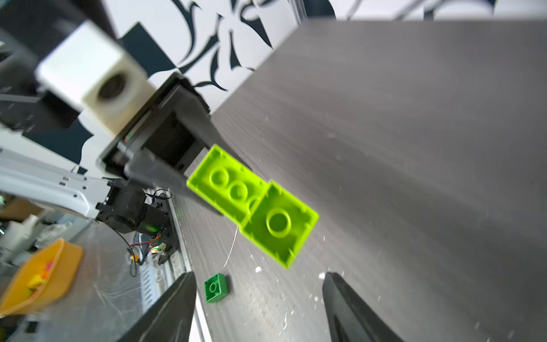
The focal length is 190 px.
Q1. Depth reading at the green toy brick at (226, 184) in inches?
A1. 5.2 inches

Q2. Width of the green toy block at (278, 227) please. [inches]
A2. 1.4 inches

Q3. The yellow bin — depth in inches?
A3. 21.9 inches

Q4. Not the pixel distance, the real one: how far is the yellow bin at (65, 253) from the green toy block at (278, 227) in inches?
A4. 29.7 inches

